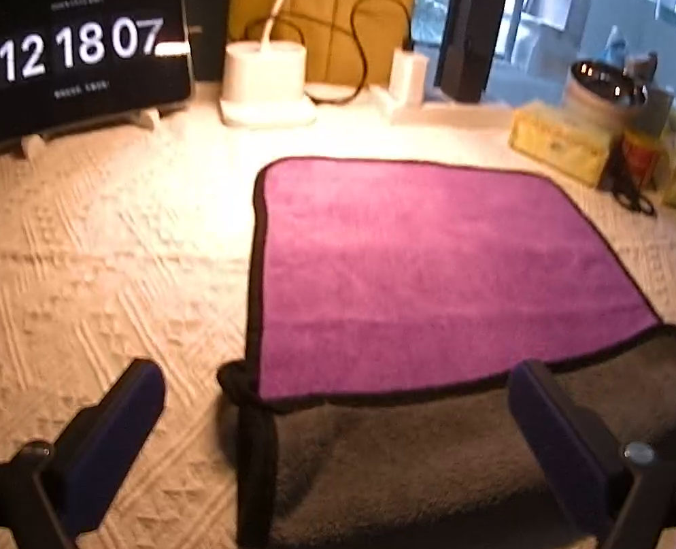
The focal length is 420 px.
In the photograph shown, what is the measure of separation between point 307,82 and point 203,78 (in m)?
0.136

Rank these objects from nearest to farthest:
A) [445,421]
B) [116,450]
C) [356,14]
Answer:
1. [116,450]
2. [445,421]
3. [356,14]

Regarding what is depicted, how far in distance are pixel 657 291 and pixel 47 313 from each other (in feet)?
1.480

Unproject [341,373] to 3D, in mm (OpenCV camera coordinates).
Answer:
(2, 49, 203)

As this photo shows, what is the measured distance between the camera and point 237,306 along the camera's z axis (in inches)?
9.10

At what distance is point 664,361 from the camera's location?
0.668 feet

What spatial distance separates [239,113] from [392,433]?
35.7 centimetres

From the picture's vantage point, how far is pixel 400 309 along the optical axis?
9.45 inches

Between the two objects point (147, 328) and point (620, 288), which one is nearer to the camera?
point (147, 328)

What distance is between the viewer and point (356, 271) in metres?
0.260

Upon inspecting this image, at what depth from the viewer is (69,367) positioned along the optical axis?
0.593 feet

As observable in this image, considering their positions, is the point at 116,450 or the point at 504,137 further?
the point at 504,137

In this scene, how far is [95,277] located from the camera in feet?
0.752

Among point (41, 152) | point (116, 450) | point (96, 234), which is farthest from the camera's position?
point (41, 152)

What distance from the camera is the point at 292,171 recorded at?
13.53 inches

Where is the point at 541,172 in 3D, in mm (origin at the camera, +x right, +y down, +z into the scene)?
(226, -110, 411)

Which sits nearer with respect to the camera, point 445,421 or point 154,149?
point 445,421

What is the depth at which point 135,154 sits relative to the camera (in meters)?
0.343

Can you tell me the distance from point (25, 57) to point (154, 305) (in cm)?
33.3

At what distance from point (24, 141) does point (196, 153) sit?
0.190 metres

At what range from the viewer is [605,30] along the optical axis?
1.719 m

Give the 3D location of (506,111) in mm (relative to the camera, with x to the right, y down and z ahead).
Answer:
(225, -213, 489)

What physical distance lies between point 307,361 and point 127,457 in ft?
0.417
